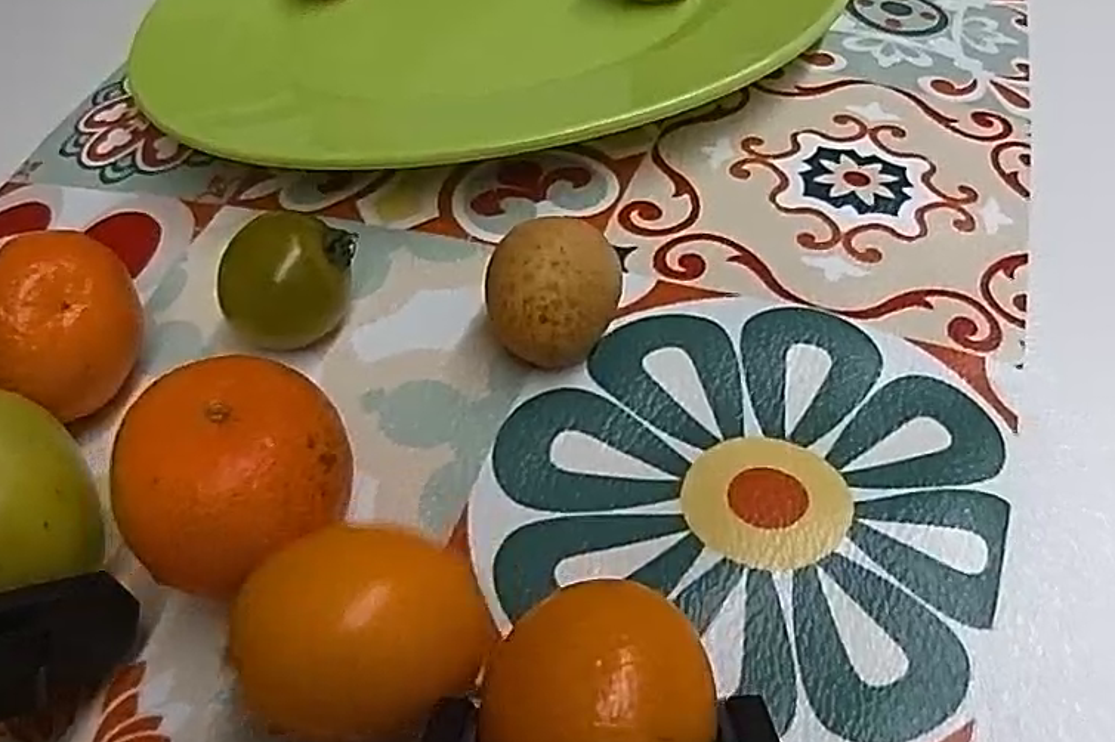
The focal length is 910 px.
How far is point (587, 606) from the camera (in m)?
0.11
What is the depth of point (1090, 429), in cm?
15.8
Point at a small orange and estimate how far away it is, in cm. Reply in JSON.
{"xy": [596, 710], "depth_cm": 10.4}
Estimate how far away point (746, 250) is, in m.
0.19
